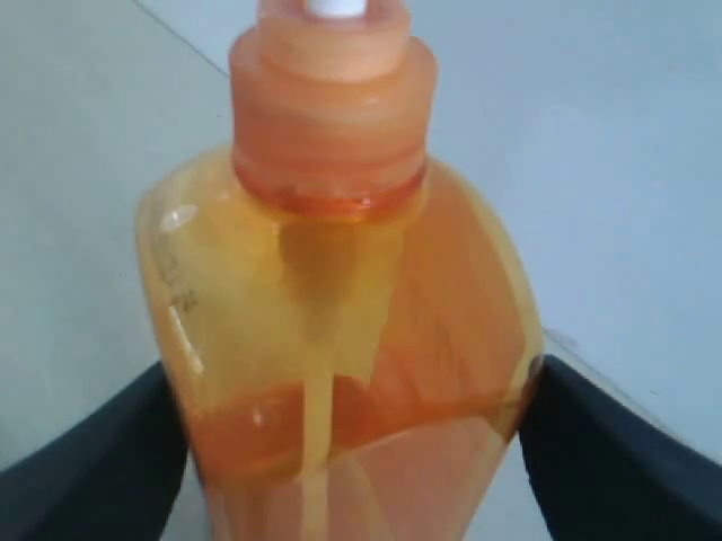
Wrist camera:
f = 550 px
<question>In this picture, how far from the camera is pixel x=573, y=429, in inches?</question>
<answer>Looks like 3.6 in.</answer>
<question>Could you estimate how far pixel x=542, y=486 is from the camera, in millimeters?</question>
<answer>The camera is 105 mm from pixel x=542, y=486.</answer>
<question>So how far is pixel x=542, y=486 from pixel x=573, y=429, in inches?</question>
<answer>Around 0.8 in, point to point.</answer>
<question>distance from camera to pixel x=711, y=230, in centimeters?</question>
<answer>26.4 cm from the camera.</answer>
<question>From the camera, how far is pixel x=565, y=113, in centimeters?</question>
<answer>About 28.9 cm.</answer>
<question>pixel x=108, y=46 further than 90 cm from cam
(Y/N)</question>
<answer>N.</answer>
